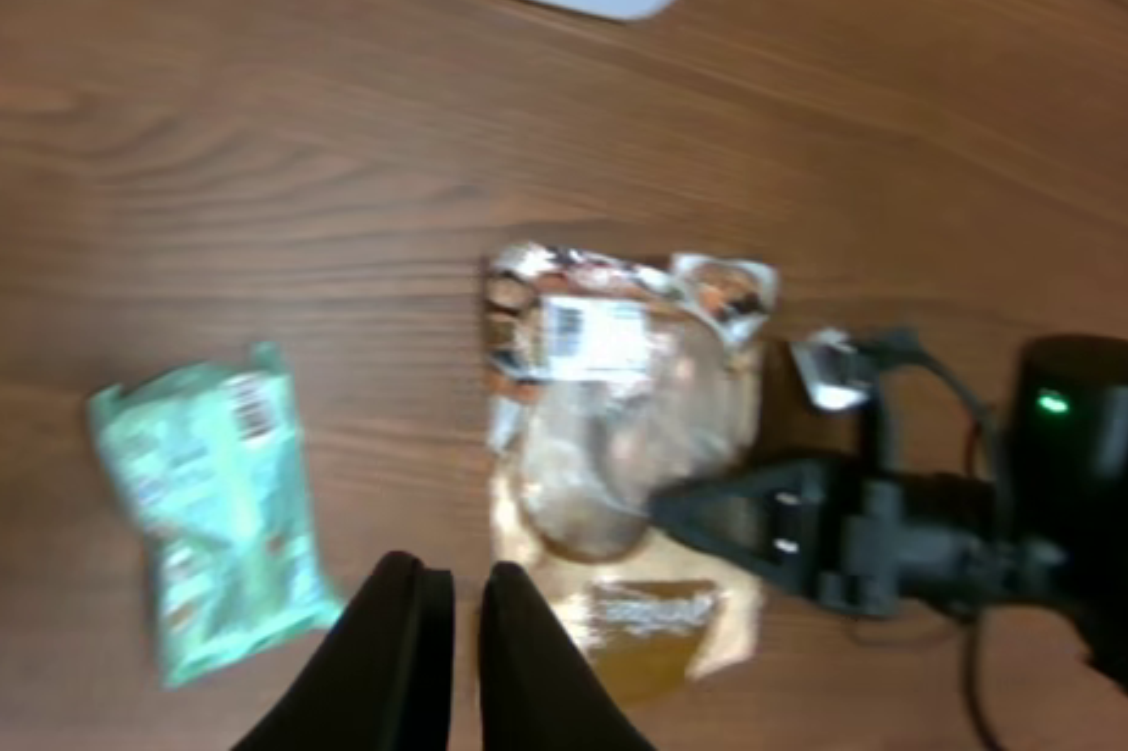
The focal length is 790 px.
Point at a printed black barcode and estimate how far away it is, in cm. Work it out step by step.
Location: (247, 386)
Edges: (244, 375), (260, 437)
Apparent size = sqrt((260 - 244)^2 + (437 - 375)^2) = 64 px
True size: about 2.6 cm
Distance = focal length * true size / apparent size = 790 * 2.6 / 64 = 32.1 cm
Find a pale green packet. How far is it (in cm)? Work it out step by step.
Location: (198, 437)
Edges: (181, 368), (261, 650)
Apparent size = sqrt((261 - 181)^2 + (650 - 368)^2) = 293 px
True size: about 11.8 cm
Distance = focal length * true size / apparent size = 790 * 11.8 / 293 = 31.8 cm
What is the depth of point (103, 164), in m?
0.329
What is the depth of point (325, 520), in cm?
36.0
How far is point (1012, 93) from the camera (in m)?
0.547
